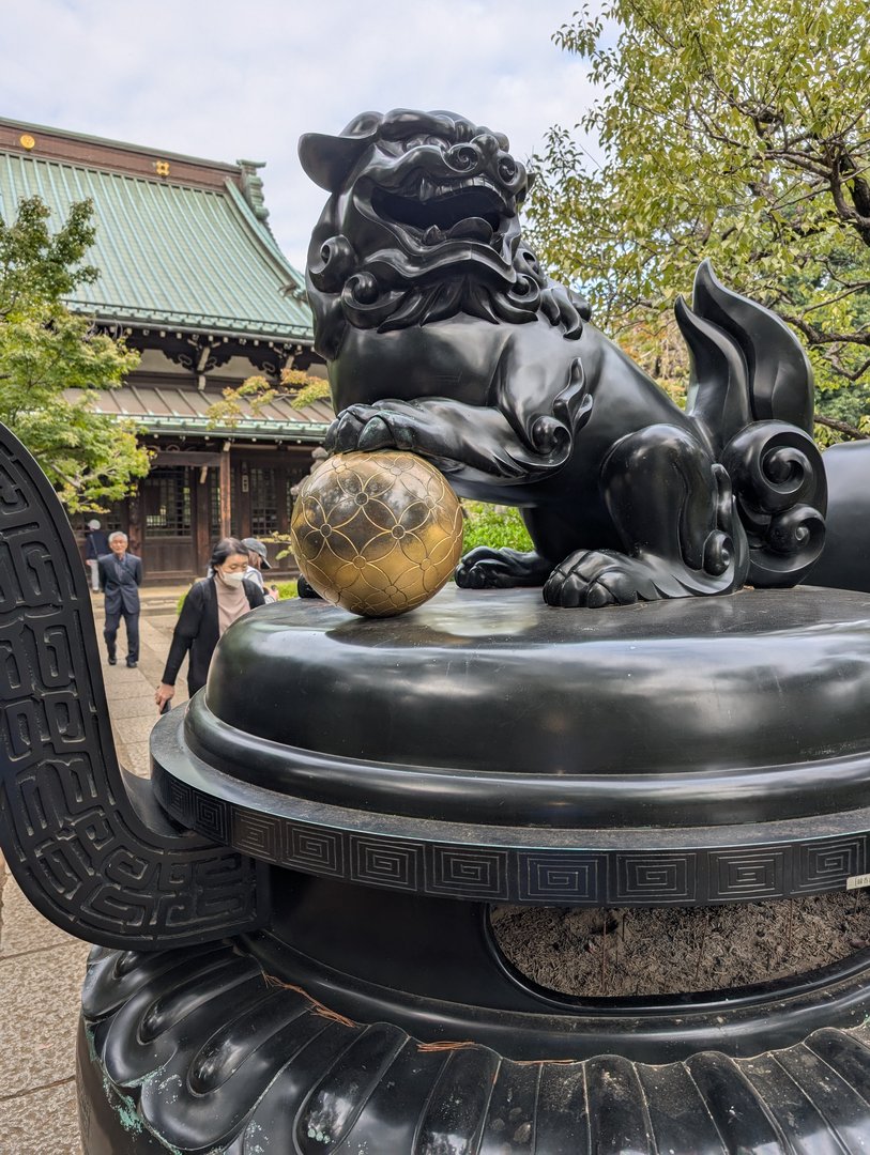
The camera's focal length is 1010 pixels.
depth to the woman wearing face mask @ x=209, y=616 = 424.1 centimeters
